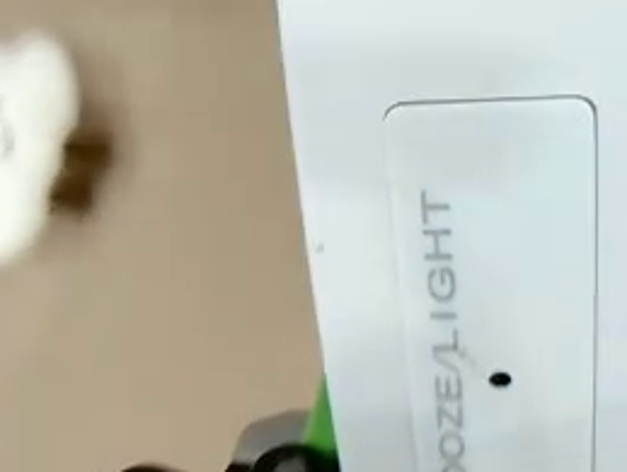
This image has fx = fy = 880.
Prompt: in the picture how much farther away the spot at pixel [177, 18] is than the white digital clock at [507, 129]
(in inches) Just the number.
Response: 12.9

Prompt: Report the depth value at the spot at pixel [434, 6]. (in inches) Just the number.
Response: 3.2

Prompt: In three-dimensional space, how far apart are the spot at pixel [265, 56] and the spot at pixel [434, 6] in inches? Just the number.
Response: 13.0

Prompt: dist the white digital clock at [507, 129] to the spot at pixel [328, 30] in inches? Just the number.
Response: 0.8

